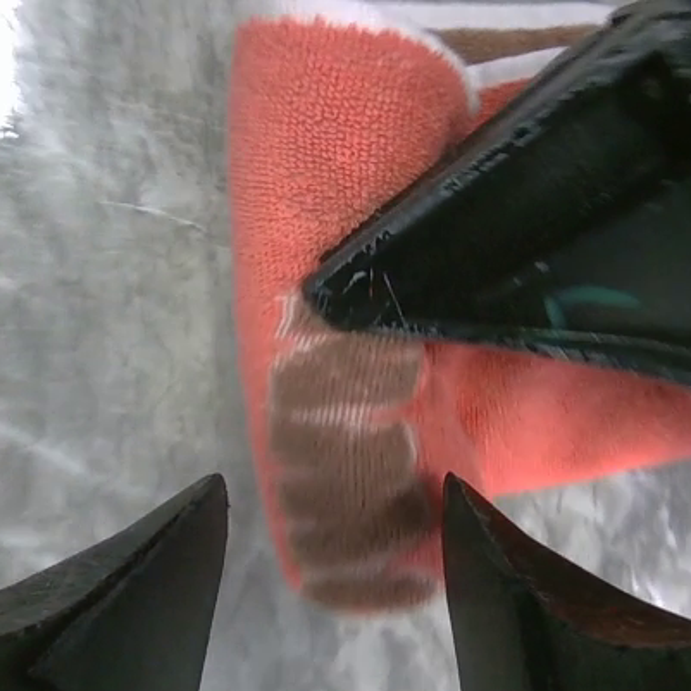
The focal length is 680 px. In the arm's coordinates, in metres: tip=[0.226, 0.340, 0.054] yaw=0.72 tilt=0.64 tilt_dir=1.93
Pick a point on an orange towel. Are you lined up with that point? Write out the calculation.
Orange towel: at (350, 93)
Going straight down, the gripper lands at: (322, 479)
Error right in the picture ≈ 0.006 m
Error up in the picture ≈ 0.083 m
Picture right, in the arm's axes = (cos(yaw), sin(yaw)) = (cos(0.72), sin(0.72)) = (0.752, 0.659)
Picture up, in the arm's axes = (-sin(yaw), cos(yaw)) = (-0.659, 0.752)
Move = error right * picture right + error up * picture up = 0.006 * (0.752, 0.659) + 0.083 * (-0.659, 0.752) = (-0.050, 0.066) m
Goal = tip + move = (0.226, 0.340) + (-0.050, 0.066) = (0.176, 0.406) m
Length of the move = sqrt((-0.050)^2 + 0.066^2) = 0.083 m
Lined up (within 0.02 m)? 0.083 >= 0.02, so no
